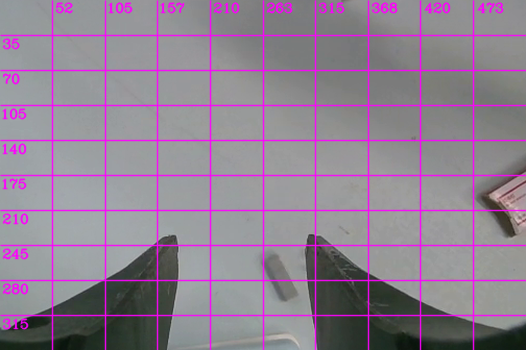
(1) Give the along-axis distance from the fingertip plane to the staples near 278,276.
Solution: Roughly 7.8 centimetres.
